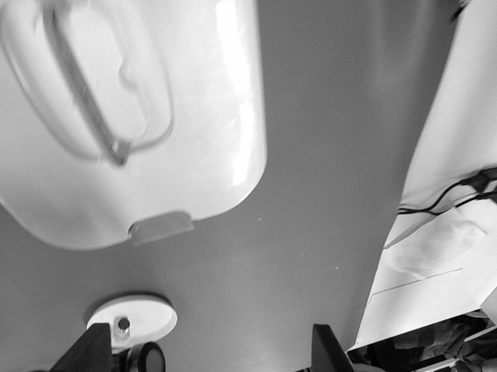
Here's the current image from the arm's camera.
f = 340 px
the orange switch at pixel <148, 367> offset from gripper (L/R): left: 8 cm
